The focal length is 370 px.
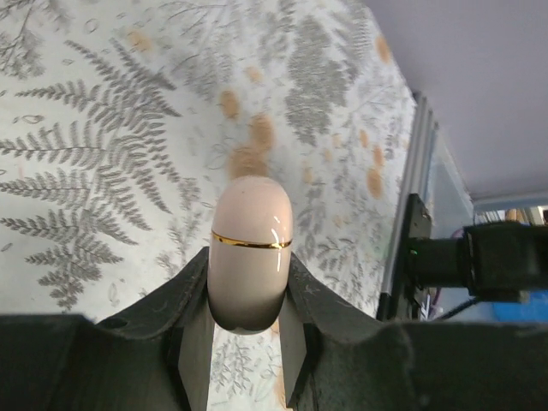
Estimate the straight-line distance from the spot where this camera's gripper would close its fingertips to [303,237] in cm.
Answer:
19.0

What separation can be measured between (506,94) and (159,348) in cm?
71.7

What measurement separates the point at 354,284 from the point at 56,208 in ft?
0.98

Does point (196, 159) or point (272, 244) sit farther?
point (196, 159)

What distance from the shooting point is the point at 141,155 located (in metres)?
0.22

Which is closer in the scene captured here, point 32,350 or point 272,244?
point 32,350

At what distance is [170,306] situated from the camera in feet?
0.28

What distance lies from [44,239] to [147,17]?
0.16 metres

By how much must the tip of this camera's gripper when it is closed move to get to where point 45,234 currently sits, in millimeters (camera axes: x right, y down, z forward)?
(-101, -6, 25)

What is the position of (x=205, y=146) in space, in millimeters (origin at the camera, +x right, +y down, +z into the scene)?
(-49, -42, 261)

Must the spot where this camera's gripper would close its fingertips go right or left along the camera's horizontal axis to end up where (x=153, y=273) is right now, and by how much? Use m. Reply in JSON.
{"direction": "left", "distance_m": 0.061}

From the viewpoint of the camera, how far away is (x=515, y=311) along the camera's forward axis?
31.15 inches

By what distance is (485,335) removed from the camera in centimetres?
3.4

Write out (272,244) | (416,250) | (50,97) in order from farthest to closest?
(416,250) > (50,97) > (272,244)

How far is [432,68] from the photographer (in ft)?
2.02

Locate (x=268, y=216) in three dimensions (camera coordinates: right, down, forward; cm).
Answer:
(-0.2, 0.3, 9.5)

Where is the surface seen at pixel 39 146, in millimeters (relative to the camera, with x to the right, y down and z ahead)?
(-118, -30, 177)

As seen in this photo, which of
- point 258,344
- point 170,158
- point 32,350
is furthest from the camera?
point 258,344

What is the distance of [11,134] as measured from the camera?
6.63 inches

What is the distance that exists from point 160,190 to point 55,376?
0.21 meters

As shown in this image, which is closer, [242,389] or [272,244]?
[272,244]

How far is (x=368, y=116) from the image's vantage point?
476 millimetres

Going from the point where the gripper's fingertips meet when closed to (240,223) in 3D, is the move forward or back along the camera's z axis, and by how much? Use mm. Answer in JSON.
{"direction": "back", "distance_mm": 56}

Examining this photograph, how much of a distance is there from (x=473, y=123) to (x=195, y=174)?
1.981 feet

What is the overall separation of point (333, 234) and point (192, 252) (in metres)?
0.18

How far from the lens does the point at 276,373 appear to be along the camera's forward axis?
283 mm

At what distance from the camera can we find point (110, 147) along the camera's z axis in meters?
0.21
